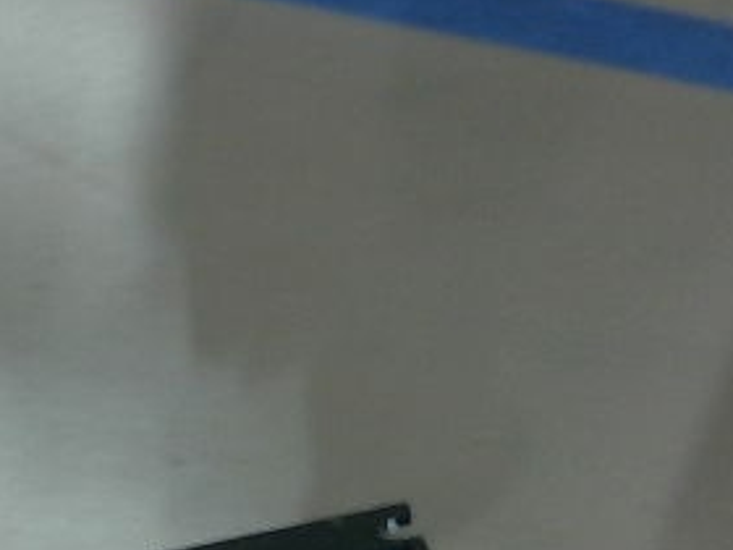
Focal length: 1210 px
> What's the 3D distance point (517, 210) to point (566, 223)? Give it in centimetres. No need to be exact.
around 1 cm
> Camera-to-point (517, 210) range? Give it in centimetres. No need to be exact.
around 20 cm
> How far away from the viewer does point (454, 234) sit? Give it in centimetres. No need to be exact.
around 20 cm
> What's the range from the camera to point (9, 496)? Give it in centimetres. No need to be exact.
around 20 cm
